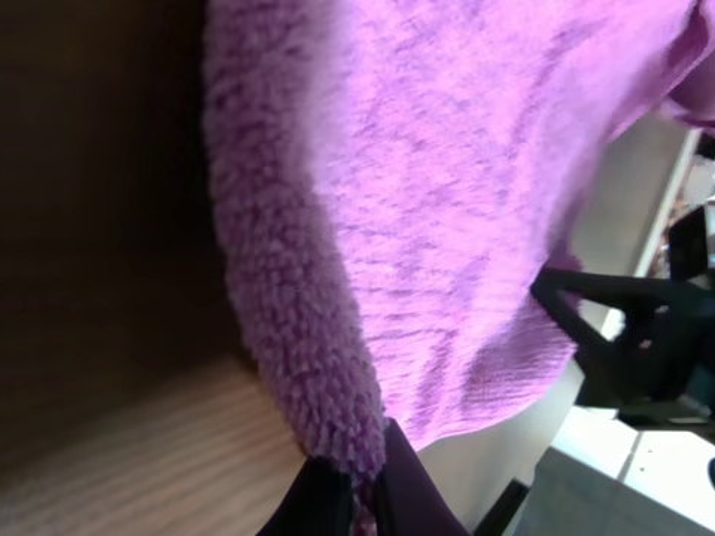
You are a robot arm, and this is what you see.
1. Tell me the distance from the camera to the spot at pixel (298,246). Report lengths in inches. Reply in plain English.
Roughly 3.4 inches.
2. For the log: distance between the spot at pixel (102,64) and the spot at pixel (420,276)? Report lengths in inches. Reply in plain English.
Roughly 4.3 inches.
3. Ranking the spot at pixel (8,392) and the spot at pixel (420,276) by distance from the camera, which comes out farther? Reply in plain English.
The more distant is the spot at pixel (420,276).
